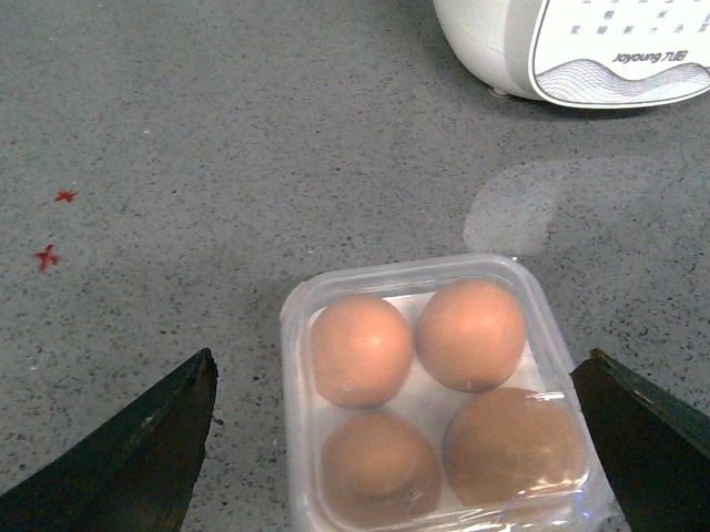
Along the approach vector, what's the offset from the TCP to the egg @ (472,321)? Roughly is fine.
Approximately 5 cm
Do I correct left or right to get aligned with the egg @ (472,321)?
Right
